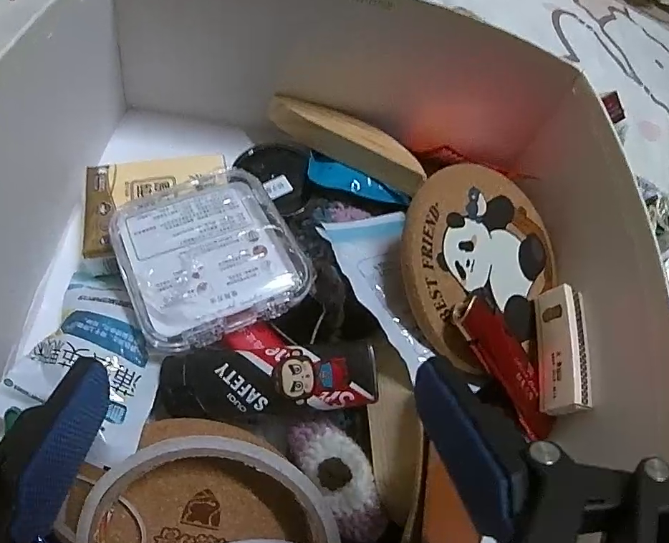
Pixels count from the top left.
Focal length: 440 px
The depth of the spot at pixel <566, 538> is 0.056 m.
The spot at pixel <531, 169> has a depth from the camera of 0.246 m.
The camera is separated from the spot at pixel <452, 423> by 0.094 m.
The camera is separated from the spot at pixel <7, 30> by 0.250 m.
